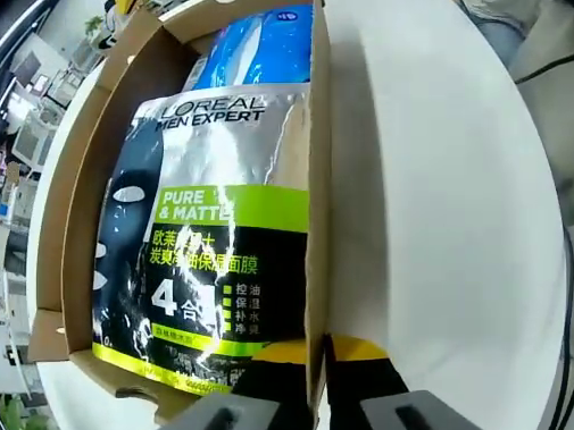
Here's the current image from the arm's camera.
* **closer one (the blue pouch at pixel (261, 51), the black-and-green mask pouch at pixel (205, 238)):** the black-and-green mask pouch
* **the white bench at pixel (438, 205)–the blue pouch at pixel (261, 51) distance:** 15 cm
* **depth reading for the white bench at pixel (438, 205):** 13 cm
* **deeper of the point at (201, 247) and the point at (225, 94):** the point at (225, 94)
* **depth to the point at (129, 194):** 11 cm
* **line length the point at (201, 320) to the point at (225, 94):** 11 cm
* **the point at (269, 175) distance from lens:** 10 cm
